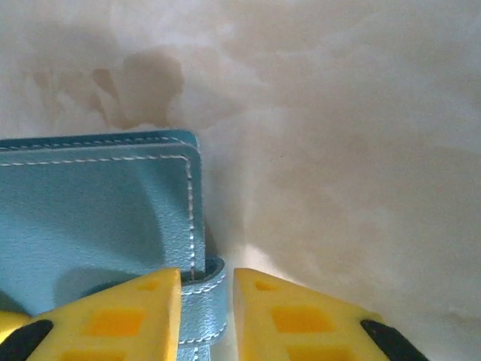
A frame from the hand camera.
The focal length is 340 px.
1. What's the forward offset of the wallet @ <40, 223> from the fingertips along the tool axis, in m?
0.014 m.
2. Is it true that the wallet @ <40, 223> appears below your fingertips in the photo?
No.
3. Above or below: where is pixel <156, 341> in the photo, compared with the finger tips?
Below.
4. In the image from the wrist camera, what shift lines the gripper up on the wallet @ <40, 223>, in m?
0.050 m to the left; 0.010 m up.
